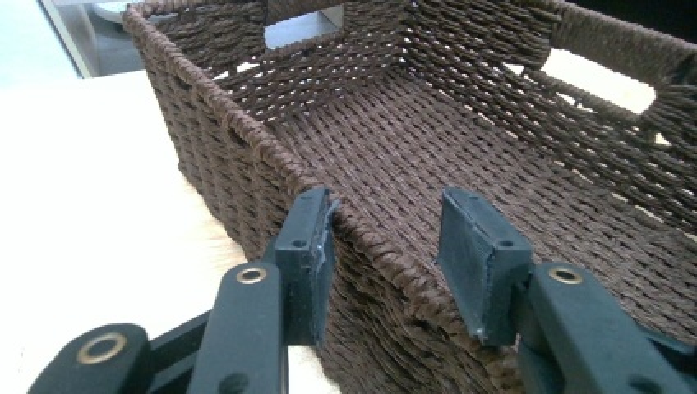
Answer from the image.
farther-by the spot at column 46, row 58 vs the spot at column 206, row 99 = 96.2 centimetres
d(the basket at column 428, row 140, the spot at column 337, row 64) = 10.9 centimetres
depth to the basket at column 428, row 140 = 31.2 centimetres
